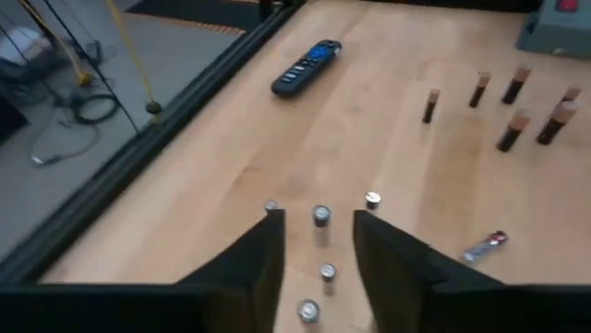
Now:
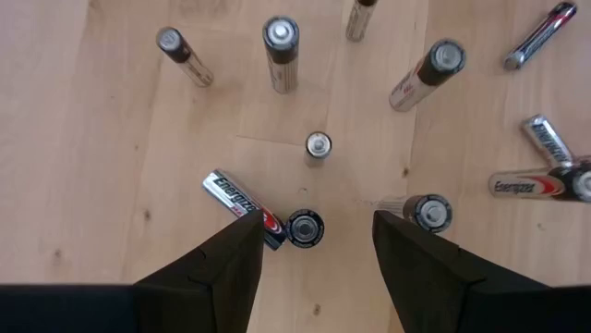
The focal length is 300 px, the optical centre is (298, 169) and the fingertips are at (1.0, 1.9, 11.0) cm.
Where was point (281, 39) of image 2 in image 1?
[321, 215]
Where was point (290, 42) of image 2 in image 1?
[325, 217]
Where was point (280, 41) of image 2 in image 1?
[320, 216]
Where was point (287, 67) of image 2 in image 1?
[323, 230]
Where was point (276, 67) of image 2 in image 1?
[317, 229]
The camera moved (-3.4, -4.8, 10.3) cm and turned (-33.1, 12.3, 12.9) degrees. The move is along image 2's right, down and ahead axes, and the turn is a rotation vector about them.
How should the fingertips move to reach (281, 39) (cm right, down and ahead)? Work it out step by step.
In image 1: (321, 215)
Lens distortion: small
With the camera's turn undone = (321, 215) rotated by (33.1, -12.3, -12.9) degrees = (243, 34)
Parallax in x = 243 - 281 = -38 px
Pixels from centre = 243 - 298 = -55 px
Depth = (focal length * move right - pixels from centre * move ahead) / parallax = (300 * (-3.4) - (-55) * 10.3) / (-38) = (-1020 - (-566.5)) / (-38) = -453.5 / (-38) = 11.9 cm
Right of the camera = (x - centre x) * depth / focal length = (281 - 298) * 11.9 / 300 = -0.7 cm
Down from the camera = (y - centre y) * depth / focal length = (39 - 169) * 11.9 / 300 = -5.2 cm
From the fingertips = (right, down, depth) - fingertips = (-0.7, -5.2, 11.9) - (1.0, 1.9, 11.0) = (-1.7, -7.1, 0.9) cm
Would the fingertips close on that exact spot? no
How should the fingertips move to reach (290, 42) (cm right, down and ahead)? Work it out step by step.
In image 1: (325, 217)
Lens distortion: small
With the camera's turn undone = (325, 217) rotated by (33.1, -12.3, -12.9) degrees = (248, 36)
Parallax in x = 248 - 290 = -42 px
Pixels from centre = 248 - 298 = -50 px
Depth = (focal length * move right - pixels from centre * move ahead) / parallax = (300 * (-3.4) - (-50) * 10.3) / (-42) = (-1020 - (-515)) / (-42) = -505 / (-42) = 12.0 cm
Right of the camera = (x - centre x) * depth / focal length = (290 - 298) * 12.0 / 300 = -0.3 cm
Down from the camera = (y - centre y) * depth / focal length = (42 - 169) * 12.0 / 300 = -5.1 cm
From the fingertips = (right, down, depth) - fingertips = (-0.3, -5.1, 12.0) - (1.0, 1.9, 11.0) = (-1.3, -7.0, 1.0) cm
Would the fingertips close on that exact spot? no
